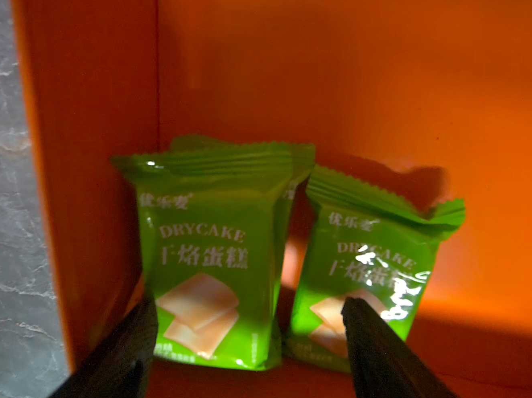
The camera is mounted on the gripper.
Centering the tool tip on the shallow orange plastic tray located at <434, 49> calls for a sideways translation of 6 centimetres right.
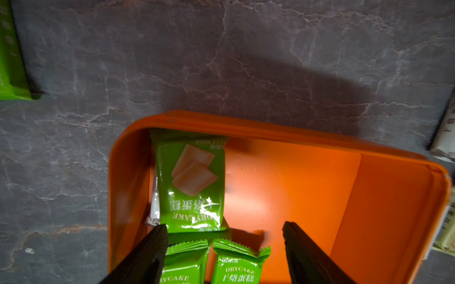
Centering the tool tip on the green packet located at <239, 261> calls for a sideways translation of 1 centimetre right.
